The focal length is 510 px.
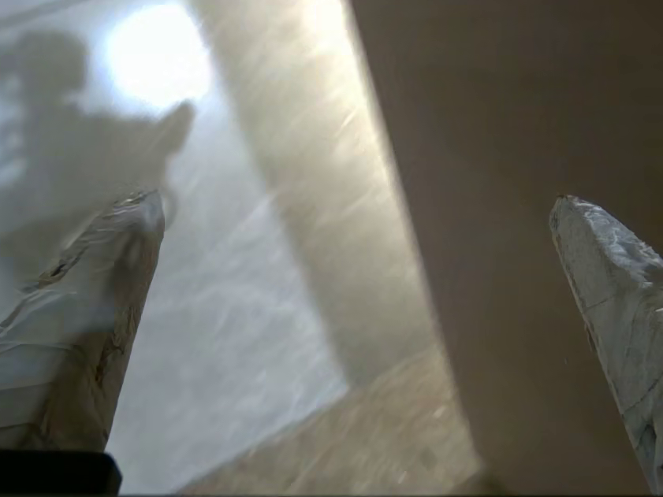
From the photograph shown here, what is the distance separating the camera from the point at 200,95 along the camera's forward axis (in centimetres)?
54.1

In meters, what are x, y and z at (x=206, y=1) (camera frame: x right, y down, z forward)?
(-0.129, -0.255, 0.514)

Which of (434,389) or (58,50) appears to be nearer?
(58,50)

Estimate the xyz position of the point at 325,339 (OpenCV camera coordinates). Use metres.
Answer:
(-0.008, 0.123, 0.690)

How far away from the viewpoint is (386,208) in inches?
26.21

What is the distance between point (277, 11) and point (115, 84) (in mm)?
187

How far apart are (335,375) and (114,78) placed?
46.5 centimetres

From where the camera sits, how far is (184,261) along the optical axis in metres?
0.59

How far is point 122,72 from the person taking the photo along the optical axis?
0.51 meters

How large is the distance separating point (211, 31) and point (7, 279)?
344 mm

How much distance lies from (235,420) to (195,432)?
0.05 m

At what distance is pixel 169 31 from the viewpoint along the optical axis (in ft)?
1.68

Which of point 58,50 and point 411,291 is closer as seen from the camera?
point 58,50

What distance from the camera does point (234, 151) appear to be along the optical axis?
0.57 m

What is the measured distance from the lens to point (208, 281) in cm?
60.8

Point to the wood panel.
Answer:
[560, 111]

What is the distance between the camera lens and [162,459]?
2.150 feet
